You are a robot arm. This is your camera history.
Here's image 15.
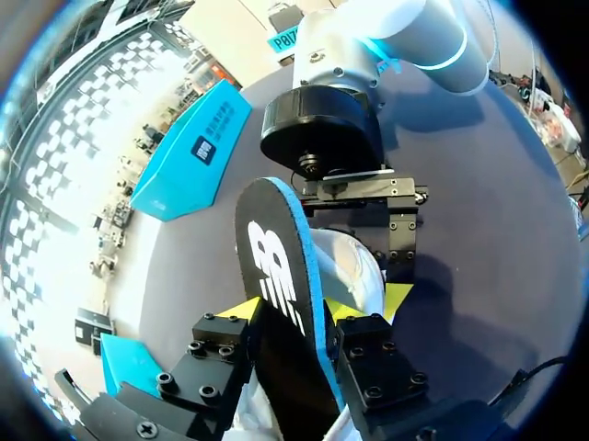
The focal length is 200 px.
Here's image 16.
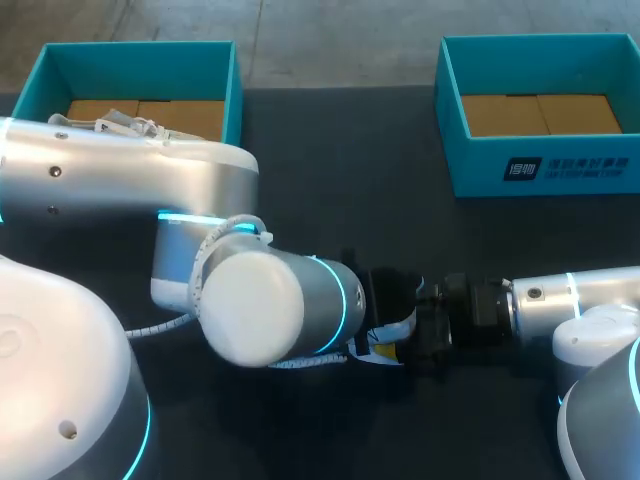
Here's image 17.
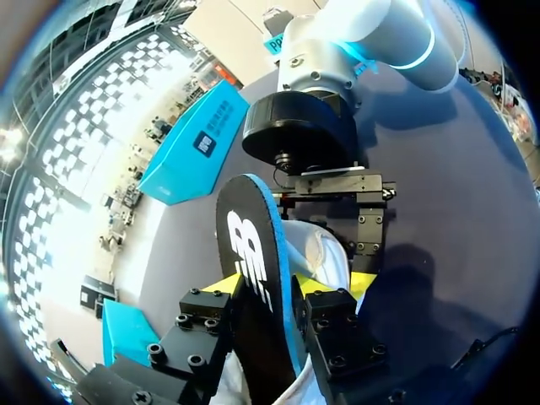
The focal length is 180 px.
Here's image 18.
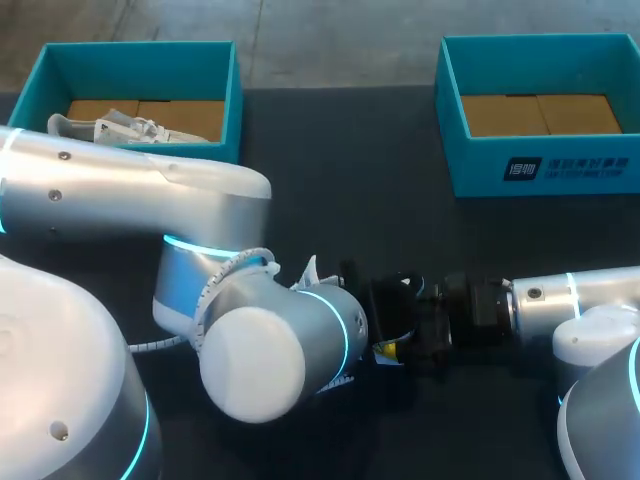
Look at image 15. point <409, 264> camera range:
11.3 centimeters
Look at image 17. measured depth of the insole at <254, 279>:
9.6 centimeters
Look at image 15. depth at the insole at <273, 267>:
9.7 centimeters
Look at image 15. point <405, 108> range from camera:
23.0 centimeters
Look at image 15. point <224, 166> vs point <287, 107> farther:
point <224, 166>
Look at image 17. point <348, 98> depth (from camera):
14.4 centimeters
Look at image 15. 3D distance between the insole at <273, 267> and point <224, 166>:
39.2 centimeters
